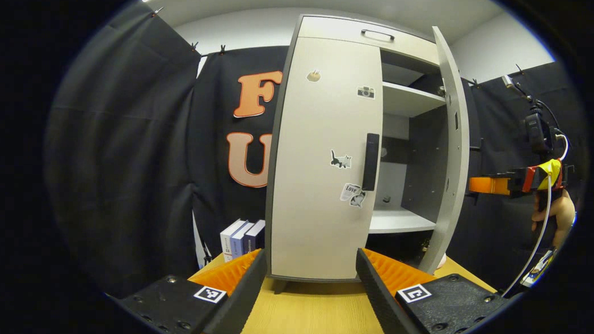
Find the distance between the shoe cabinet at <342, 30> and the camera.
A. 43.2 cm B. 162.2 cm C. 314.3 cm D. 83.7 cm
A. 43.2 cm
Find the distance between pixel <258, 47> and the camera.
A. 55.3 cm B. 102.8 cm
B. 102.8 cm
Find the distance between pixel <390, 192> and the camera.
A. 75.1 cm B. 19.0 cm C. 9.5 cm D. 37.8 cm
A. 75.1 cm
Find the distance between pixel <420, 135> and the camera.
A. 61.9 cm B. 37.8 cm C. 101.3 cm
A. 61.9 cm
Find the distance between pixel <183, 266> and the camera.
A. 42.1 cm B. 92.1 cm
B. 92.1 cm
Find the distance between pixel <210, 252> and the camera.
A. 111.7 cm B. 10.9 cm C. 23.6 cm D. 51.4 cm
A. 111.7 cm
